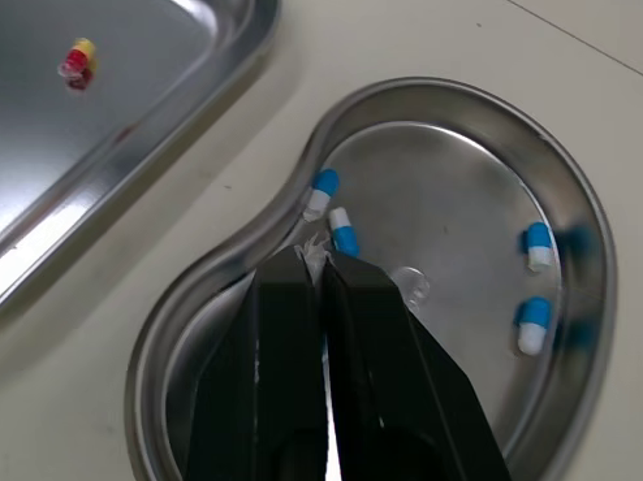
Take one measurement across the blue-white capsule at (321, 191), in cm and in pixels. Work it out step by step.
Physical span ≈ 2.2 cm
Edges: (307, 221), (332, 170)
Span in pixels = √((332 − 307)² + (221 − 170)²) = 57 px
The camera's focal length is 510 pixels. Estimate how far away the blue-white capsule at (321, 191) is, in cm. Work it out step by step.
Distance from the camera = focal length × physical span ÷ span in pixels = 510 × 2.2 ÷ 57 = 19.7 cm
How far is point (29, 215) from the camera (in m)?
0.180
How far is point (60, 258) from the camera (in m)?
0.172
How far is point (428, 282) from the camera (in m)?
0.184
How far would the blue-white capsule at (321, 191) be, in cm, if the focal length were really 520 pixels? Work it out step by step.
Distance from the camera = focal length × physical span ÷ span in pixels = 520 × 2.2 ÷ 57 = 20.1 cm
